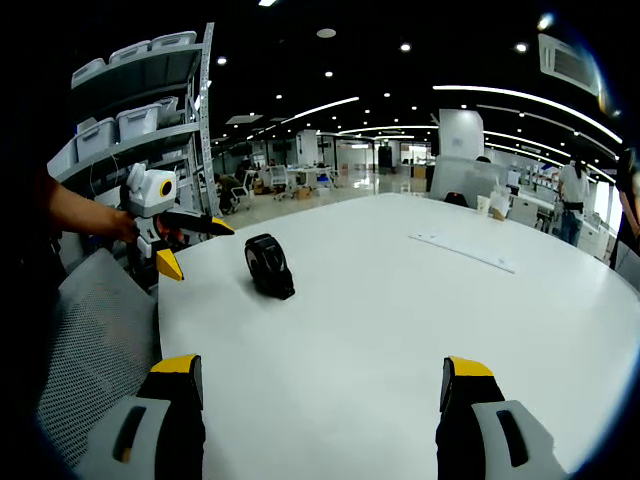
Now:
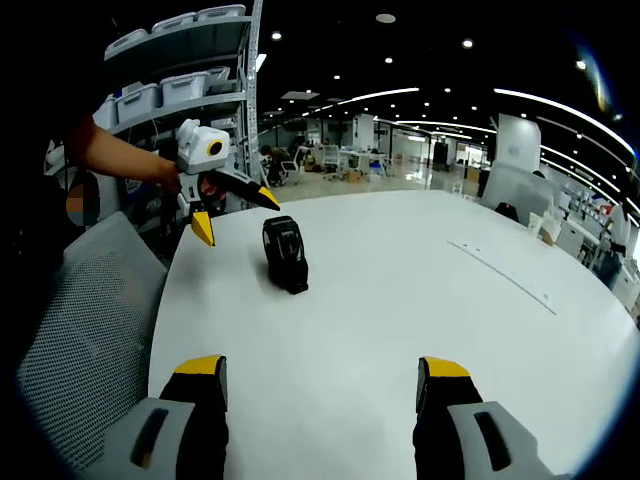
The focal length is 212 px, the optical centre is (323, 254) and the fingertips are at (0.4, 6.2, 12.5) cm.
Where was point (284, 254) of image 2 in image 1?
[271, 266]
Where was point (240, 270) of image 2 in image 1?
[227, 287]
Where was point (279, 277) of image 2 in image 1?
[267, 287]
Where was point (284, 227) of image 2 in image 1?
[266, 243]
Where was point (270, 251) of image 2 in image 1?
[256, 266]
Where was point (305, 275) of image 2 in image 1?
[291, 281]
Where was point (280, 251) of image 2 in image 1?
[267, 264]
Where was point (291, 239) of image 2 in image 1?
[275, 252]
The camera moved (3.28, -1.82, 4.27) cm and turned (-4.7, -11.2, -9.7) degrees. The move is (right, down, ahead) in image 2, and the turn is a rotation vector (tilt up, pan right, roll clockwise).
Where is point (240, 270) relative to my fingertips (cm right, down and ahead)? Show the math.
In image 1: (227, 287)
Lens distortion: too large to triangulate
Estimated depth ≈ 32.5 cm
Right of the camera ≈ -13.4 cm
Down from the camera ≈ 2.5 cm
From the fingertips = (right, down, depth) − fingertips = (-13.4, 2.5, 32.5) − (0.4, 6.2, 12.5) = (-13.8, -3.7, 20.0) cm
Is that point where the fingertips would close? no
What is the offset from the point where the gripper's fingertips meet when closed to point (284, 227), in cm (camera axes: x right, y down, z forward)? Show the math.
In image 1: (266, 243)
Lens distortion: small
Corrected for the turn = (266, 243) rotated by (4.7, 11.2, 9.7) degrees = (312, 220)
Shift in x = 312 − 284 = 28 px
Pixels from centre = 312 − 323 = -11 px
Depth = (focal length × move right − pixels from centre × move ahead) ÷ shift = (212 × 3.28 − (-11) × 4.27) ÷ 28 = (695.36 − (-46.97)) ÷ 28 = 742.33 ÷ 28 = 26.5 cm
Right of the camera = (x − centre x) × depth ÷ focal length = (284 − 323) × 26.5 ÷ 212 = -4.9 cm
Down from the camera = (y − centre y) × depth ÷ focal length = (227 − 254) × 26.5 ÷ 212 = -3.4 cm
From the fingertips = (right, down, depth) − fingertips = (-4.9, -3.4, 26.5) − (0.4, 6.2, 12.5) = (-5.3, -9.6, 14.0) cm
Is that point where the fingertips would close? no
